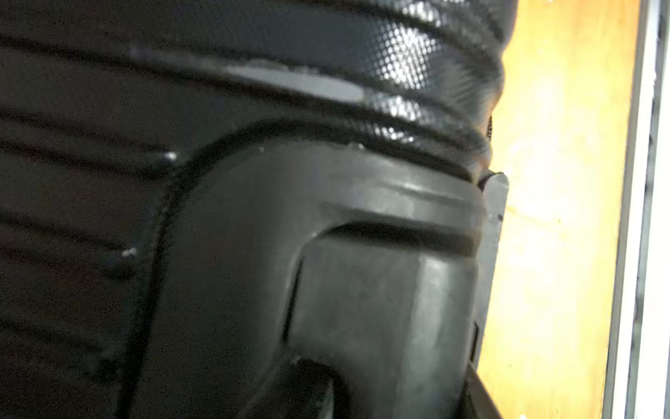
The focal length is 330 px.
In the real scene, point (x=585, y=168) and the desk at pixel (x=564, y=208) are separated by 3.6 cm, point to point.
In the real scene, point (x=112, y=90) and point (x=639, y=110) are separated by 34.6 cm, point to point.
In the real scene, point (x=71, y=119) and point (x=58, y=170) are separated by 1.1 cm, point to point.
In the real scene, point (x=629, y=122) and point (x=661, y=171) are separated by 4.6 cm, point to point.
